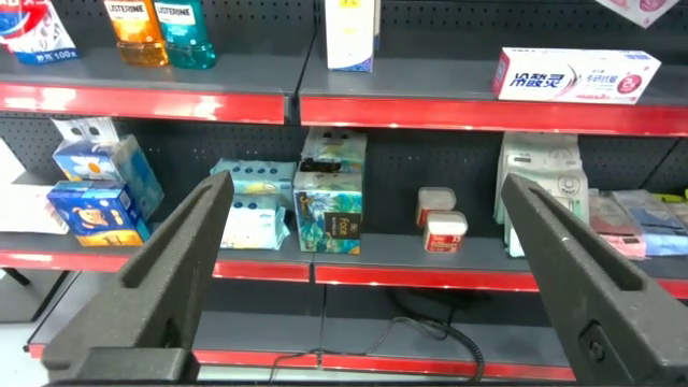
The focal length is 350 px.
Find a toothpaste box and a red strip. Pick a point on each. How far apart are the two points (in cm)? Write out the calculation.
Toothpaste box: pixel (543, 74), depth ≈ 46.5 cm
Red strip: pixel (586, 118), depth ≈ 49.1 cm
Gap in the image plane ≈ 9.2 cm
Depth gap = 49.1 − 46.5 = 2.6 cm
Distance = √(gap in the image plane² + depth gap²) = √(9.2² + 2.6²) = 9.6 cm
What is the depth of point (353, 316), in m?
1.05
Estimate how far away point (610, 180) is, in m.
0.93
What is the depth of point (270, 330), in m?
1.01
